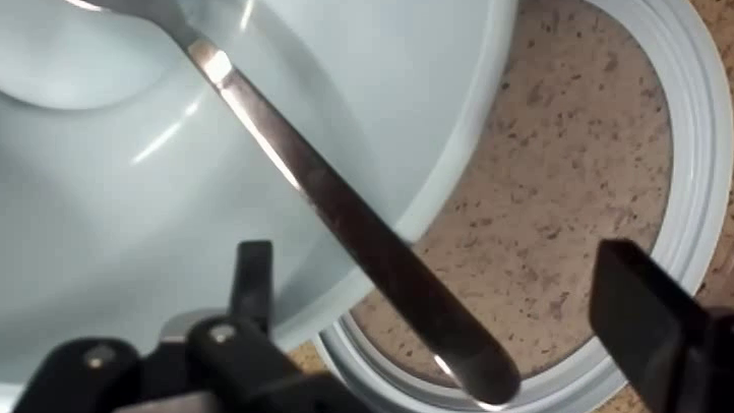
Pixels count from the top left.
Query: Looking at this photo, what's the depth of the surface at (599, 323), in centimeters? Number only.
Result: 16.7
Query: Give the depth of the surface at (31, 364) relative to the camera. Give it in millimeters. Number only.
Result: 153
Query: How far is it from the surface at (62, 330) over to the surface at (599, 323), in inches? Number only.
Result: 4.8
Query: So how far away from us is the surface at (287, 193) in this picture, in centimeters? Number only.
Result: 19.6
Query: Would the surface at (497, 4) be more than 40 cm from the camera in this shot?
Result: no
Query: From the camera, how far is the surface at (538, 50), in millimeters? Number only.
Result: 275
